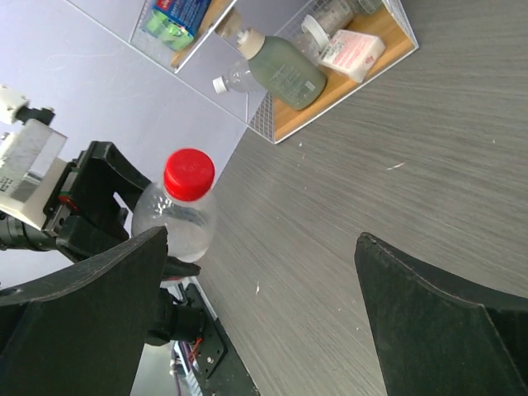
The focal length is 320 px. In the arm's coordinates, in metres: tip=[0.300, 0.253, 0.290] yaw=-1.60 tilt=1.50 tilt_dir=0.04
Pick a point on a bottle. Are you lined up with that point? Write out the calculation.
Bottle: at (180, 204)
Going straight down, the gripper lands at: (466, 329)
Error right in the image ~ -0.078 m
Error up in the image ~ 0.053 m
Image right, in the arm's axes = (cos(yaw), sin(yaw)) = (cos(-1.60), sin(-1.60)) = (-0.029, -1.000)
Image up, in the arm's axes = (-sin(yaw), cos(yaw)) = (1.000, -0.029)
Move = error right * image right + error up * image up = -0.078 * (-0.029, -1.000) + 0.053 * (1.000, -0.029) = (0.055, 0.076) m
Goal = tip + move = (0.300, 0.253) + (0.055, 0.076) = (0.355, 0.329) m
Length of the move = sqrt(0.055**2 + 0.076**2) = 0.094 m
Lined up (within 0.02 m)? 0.094 >= 0.02, so no
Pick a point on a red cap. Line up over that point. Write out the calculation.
Red cap: at (190, 168)
Going straight down, the gripper lands at: (466, 329)
Error right in the image ~ -0.046 m
Error up in the image ~ 0.058 m
Image right, in the arm's axes = (cos(yaw), sin(yaw)) = (cos(-1.60), sin(-1.60)) = (-0.029, -1.000)
Image up, in the arm's axes = (-sin(yaw), cos(yaw)) = (1.000, -0.029)
Move = error right * image right + error up * image up = -0.046 * (-0.029, -1.000) + 0.058 * (1.000, -0.029) = (0.059, 0.044) m
Goal = tip + move = (0.300, 0.253) + (0.059, 0.044) = (0.359, 0.297) m
Length of the move = sqrt(0.059**2 + 0.044**2) = 0.074 m
Lined up to begin with (within 0.02 m)? 0.074 >= 0.02, so no
